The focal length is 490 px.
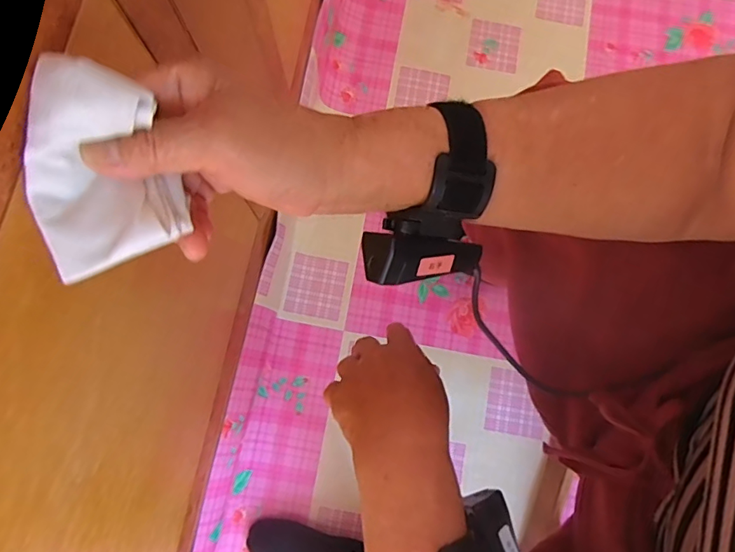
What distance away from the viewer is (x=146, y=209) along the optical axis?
20.9 cm

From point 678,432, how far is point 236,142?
1.089 ft

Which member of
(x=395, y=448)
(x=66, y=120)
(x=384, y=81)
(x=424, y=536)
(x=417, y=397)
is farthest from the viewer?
(x=384, y=81)

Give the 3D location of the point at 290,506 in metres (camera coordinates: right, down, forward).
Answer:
(-0.109, 0.324, 0.692)

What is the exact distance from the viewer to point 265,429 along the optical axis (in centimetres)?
70.8

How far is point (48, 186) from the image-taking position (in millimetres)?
198

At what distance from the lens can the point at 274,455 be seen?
704 millimetres

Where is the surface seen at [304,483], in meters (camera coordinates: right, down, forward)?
(-0.089, 0.296, 0.703)

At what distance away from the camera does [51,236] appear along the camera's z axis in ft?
0.656

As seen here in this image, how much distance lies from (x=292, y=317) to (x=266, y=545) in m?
0.312

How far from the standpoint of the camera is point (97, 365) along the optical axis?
0.914ft

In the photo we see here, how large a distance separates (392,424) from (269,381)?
455 millimetres

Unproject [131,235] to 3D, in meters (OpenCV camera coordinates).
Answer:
(-0.099, -0.017, 0.205)

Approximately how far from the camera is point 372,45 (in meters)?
0.846

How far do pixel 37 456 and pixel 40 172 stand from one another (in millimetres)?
137

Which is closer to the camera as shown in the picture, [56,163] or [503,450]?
[56,163]

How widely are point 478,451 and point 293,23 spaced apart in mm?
731

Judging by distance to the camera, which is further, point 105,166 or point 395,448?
point 395,448

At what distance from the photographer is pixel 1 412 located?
21.0cm

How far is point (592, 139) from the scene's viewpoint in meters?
0.259

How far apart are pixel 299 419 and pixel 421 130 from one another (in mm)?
567

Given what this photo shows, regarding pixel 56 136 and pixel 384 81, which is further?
pixel 384 81

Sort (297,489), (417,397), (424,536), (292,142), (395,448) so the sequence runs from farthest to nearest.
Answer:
(297,489) → (417,397) → (395,448) → (424,536) → (292,142)
